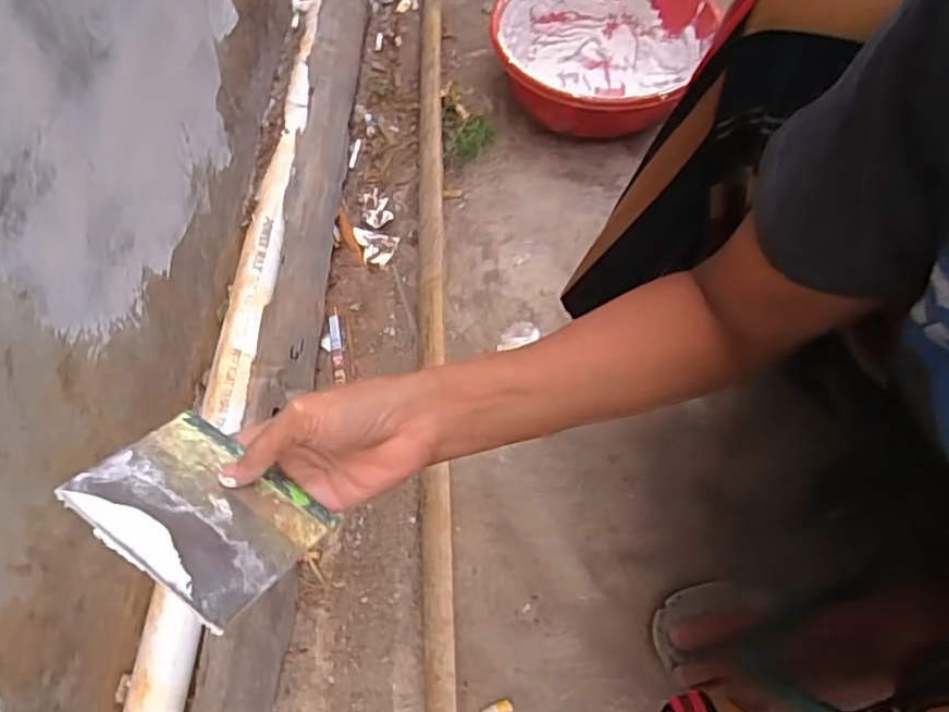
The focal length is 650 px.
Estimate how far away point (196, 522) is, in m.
0.347
